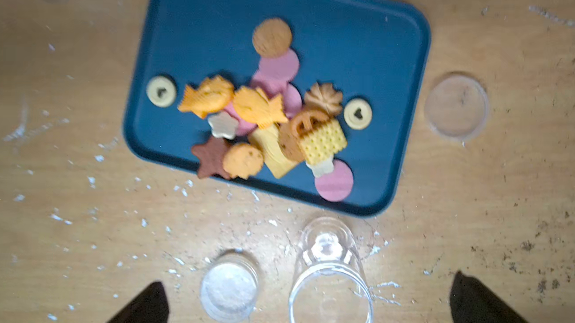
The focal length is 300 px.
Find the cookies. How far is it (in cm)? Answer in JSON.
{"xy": [267, 112], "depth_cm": 31.3}
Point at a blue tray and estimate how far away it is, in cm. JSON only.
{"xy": [197, 1], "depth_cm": 33.6}
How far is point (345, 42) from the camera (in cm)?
32.9
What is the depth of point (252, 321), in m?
0.341
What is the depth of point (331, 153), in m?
0.318
